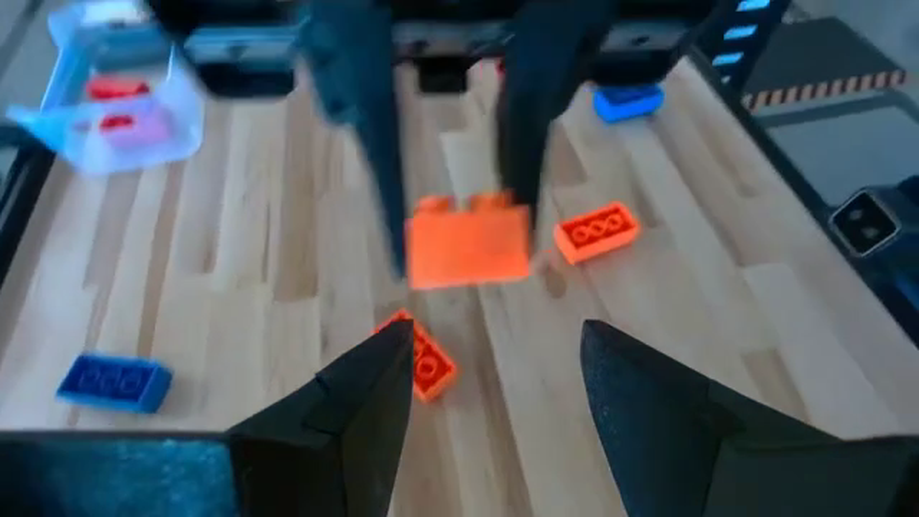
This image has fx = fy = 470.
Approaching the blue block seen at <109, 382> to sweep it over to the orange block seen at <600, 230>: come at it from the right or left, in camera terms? left
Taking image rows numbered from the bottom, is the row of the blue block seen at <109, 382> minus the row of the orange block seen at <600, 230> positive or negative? negative
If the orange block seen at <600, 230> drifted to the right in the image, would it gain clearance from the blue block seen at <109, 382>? yes
